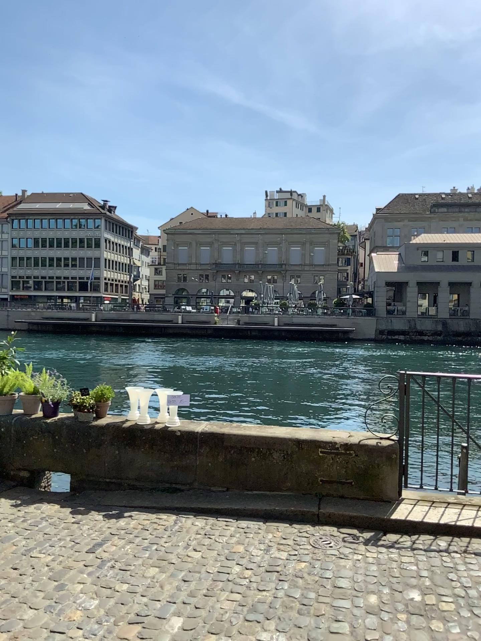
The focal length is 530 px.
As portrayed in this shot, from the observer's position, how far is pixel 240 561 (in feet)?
10.9

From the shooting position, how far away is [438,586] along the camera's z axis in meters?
3.02

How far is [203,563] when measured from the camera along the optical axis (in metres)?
3.30

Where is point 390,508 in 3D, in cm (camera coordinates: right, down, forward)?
(118, 150, 423)

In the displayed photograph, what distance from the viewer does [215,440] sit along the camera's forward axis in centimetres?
465

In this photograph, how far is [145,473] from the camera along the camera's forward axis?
474cm

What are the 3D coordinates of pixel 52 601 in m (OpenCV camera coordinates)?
(-0.99, 1.48, 2.80)

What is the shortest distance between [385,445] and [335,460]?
0.43 metres

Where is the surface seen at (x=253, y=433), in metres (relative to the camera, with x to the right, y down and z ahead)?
(0.10, 0.99, 4.61)

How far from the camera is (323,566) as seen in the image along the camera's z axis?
10.7 feet

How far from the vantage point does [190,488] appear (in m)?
4.65

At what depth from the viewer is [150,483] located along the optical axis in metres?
4.72

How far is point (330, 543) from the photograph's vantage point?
11.8 feet

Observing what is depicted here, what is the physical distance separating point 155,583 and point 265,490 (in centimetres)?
163
